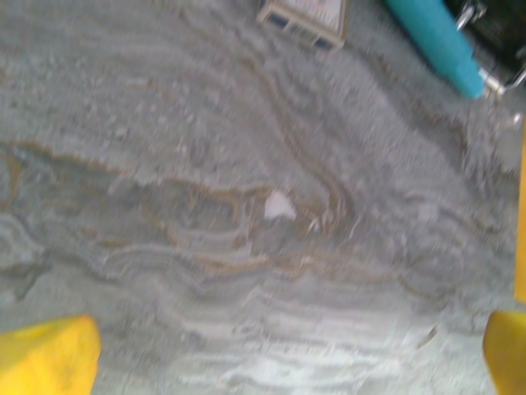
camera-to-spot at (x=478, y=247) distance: 12.4 inches
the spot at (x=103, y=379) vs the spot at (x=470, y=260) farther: the spot at (x=470, y=260)
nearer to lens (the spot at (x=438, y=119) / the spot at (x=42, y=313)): the spot at (x=42, y=313)
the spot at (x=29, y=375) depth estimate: 2.9 inches
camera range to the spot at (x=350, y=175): 10.3 inches
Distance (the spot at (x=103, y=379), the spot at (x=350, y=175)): 7.3 inches
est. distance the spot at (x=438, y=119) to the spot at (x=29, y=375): 12.9 inches
